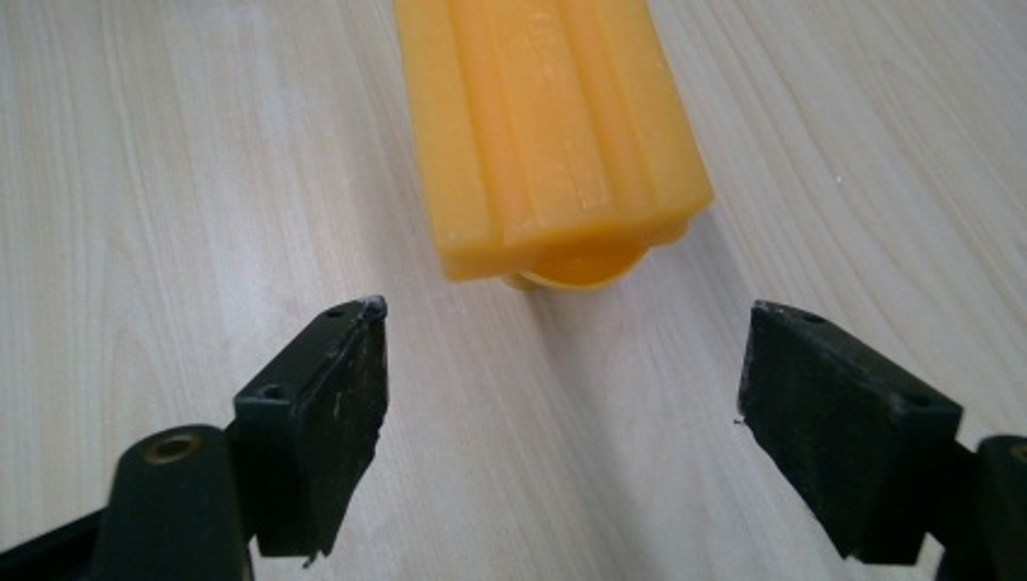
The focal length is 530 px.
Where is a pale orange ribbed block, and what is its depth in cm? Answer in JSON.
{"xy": [565, 180], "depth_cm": 13.2}
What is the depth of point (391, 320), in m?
0.21
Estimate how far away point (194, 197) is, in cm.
22.7
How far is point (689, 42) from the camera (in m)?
0.25
